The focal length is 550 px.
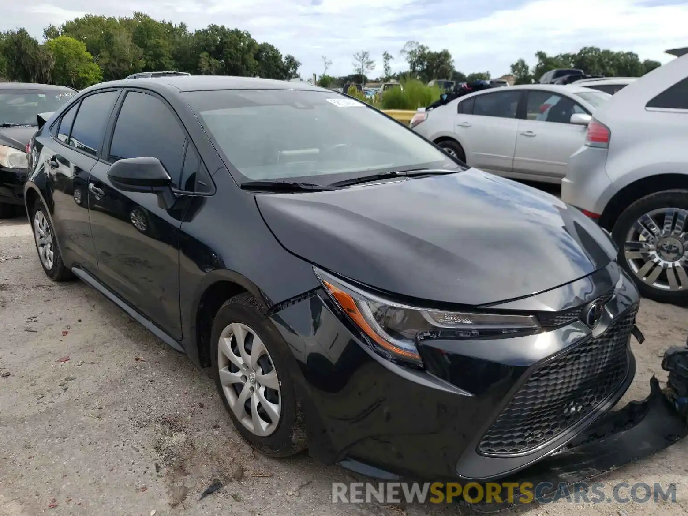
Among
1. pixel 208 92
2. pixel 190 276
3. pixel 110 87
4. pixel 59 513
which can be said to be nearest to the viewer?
pixel 59 513

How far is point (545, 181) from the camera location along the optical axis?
7.26 meters

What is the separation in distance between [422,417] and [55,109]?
308 inches

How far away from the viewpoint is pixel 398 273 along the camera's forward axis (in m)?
1.91

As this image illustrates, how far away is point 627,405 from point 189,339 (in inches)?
81.0

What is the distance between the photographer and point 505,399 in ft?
5.93

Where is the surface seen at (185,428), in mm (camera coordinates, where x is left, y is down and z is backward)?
(756, 817, -2647)

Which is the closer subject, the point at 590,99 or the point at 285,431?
the point at 285,431

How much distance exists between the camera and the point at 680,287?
3771mm

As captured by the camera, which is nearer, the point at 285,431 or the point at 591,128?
the point at 285,431

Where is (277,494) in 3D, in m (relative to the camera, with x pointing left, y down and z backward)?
(0.27, 0.94, -2.21)

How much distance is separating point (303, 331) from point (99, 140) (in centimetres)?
234

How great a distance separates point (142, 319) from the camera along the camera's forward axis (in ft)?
10.2

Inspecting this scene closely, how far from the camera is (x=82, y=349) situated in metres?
3.46

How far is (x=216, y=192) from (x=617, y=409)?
6.96 feet

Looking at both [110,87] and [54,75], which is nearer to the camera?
[110,87]

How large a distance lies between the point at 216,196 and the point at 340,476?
52.3 inches

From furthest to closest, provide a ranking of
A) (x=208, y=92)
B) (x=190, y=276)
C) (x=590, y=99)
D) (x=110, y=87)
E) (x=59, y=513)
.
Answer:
(x=590, y=99), (x=110, y=87), (x=208, y=92), (x=190, y=276), (x=59, y=513)

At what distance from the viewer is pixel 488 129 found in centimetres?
775

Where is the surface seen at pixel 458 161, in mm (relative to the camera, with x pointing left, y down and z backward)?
(-704, -596, -3415)

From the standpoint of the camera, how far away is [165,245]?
269cm

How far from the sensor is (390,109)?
66.5ft

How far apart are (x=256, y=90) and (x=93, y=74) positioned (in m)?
80.8
